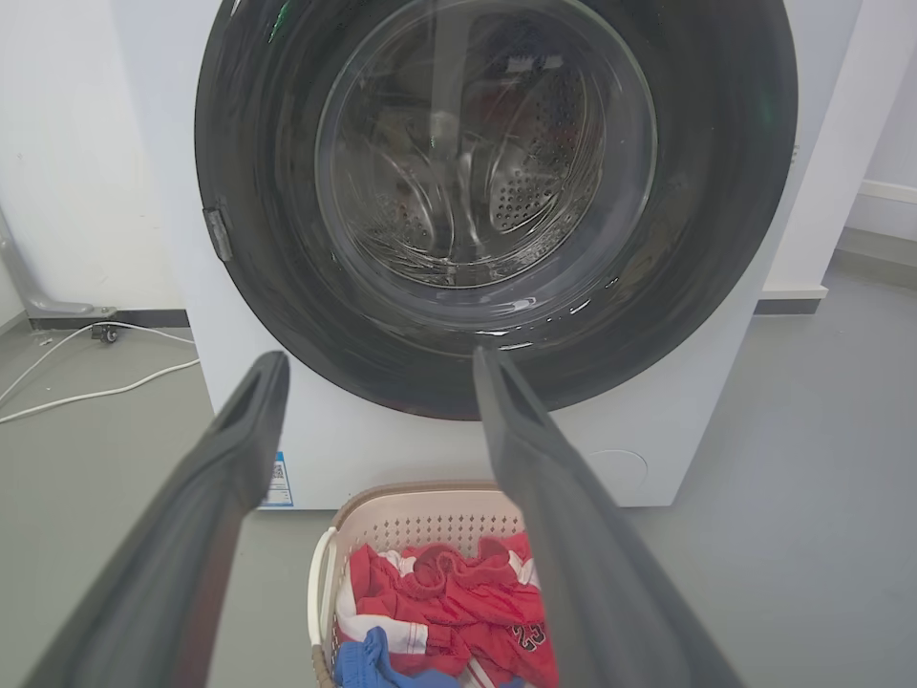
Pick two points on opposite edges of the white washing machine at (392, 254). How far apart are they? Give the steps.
True size ≈ 59.5 cm
Endpoints: (174, 254), (772, 254)
Apparent size = 772 − 174 = 598 px
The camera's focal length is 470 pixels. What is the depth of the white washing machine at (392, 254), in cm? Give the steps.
Distance from the camera = focal length × true size / apparent size = 470 × 59.5 / 598 = 46.8 cm
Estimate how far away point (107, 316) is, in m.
1.157
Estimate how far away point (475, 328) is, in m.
0.503
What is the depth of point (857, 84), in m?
0.894
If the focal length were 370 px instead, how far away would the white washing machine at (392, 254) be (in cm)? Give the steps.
Distance from the camera = focal length × true size / apparent size = 370 × 59.5 / 598 = 36.8 cm
